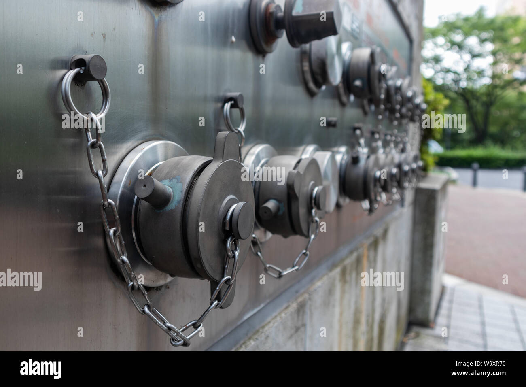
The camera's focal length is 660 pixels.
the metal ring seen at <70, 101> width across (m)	0.034
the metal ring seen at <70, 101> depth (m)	0.427
